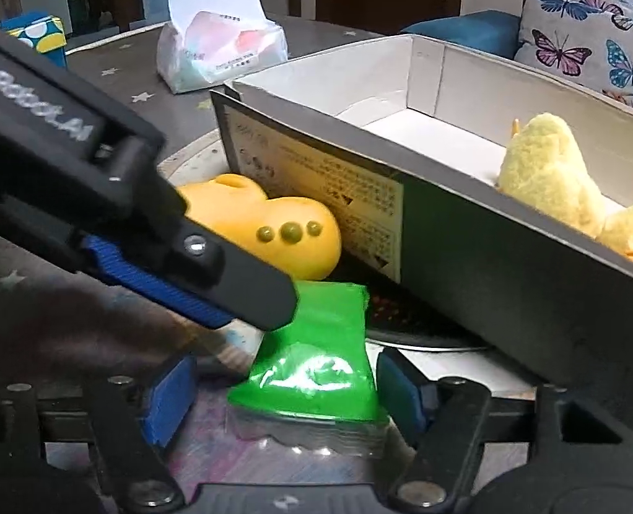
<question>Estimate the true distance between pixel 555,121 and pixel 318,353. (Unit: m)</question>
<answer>0.179</answer>
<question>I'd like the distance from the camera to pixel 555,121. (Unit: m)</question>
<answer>0.215</answer>
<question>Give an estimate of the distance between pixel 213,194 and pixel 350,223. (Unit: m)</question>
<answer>0.064</answer>
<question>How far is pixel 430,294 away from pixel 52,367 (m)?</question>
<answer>0.169</answer>
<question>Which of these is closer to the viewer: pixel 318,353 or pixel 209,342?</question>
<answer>pixel 318,353</answer>
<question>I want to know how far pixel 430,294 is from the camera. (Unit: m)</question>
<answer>0.198</answer>
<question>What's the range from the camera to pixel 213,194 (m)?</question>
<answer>0.197</answer>
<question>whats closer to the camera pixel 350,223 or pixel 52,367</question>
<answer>pixel 52,367</answer>
